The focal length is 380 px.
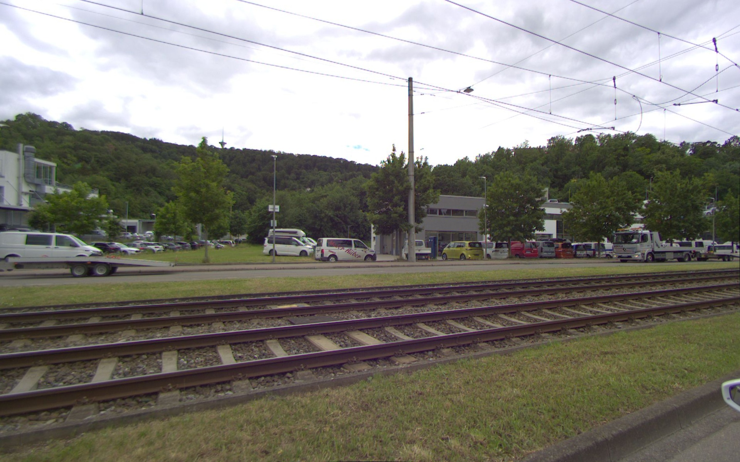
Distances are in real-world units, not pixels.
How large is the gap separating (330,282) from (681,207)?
4474 cm

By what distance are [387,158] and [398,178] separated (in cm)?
202

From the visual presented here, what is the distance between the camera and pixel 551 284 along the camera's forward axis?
41.9ft

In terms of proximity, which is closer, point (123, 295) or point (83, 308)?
point (83, 308)

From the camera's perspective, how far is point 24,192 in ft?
199

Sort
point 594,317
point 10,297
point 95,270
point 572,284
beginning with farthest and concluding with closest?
point 95,270
point 572,284
point 10,297
point 594,317

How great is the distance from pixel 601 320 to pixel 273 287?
732 centimetres

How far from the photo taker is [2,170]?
187ft

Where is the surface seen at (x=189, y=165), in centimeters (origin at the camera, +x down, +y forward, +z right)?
(-408, 2358, -1143)

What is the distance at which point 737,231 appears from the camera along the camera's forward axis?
148 ft

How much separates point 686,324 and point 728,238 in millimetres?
56875

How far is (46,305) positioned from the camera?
7386 mm

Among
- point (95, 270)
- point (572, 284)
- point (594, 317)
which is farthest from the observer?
point (95, 270)

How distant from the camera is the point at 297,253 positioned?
39.3 metres

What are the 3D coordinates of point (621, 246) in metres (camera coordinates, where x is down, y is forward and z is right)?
(1.02, 31.16, 20.45)

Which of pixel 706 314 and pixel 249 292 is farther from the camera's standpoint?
pixel 249 292

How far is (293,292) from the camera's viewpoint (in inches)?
378

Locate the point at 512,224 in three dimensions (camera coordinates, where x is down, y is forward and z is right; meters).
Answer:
(-0.78, 31.67, 11.68)

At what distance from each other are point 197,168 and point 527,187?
2526 cm

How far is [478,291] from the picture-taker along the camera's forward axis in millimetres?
9713

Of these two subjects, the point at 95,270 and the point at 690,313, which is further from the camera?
the point at 95,270

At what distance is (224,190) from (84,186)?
23.4 m

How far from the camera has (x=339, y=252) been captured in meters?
28.9
